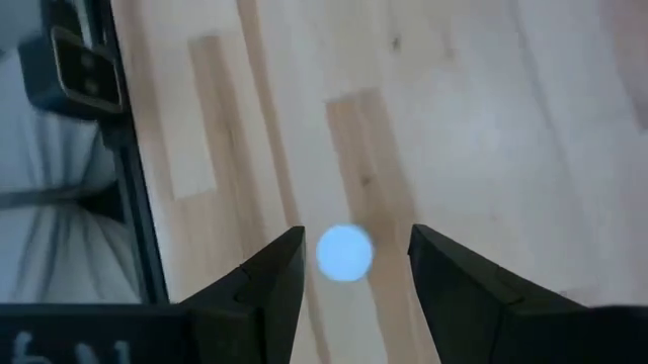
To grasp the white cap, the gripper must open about 0.027m.
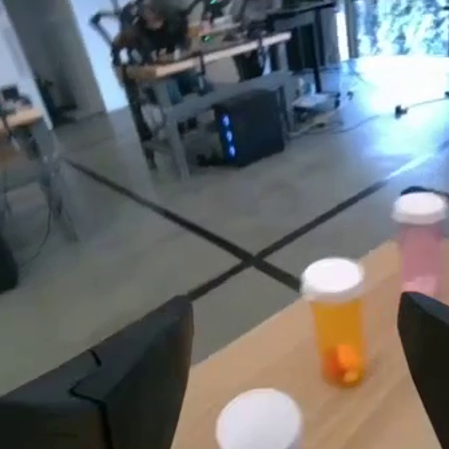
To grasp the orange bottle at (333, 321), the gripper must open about 0.023m.
